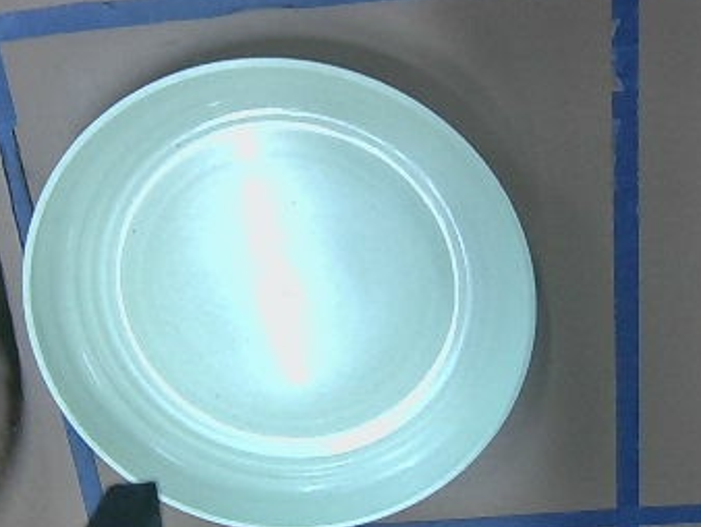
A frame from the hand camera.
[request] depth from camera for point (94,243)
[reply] 38.3 cm
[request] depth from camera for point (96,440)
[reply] 39.9 cm
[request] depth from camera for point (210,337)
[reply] 40.0 cm
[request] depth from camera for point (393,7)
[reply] 35.4 cm
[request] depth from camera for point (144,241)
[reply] 38.6 cm
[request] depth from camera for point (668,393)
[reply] 40.3 cm
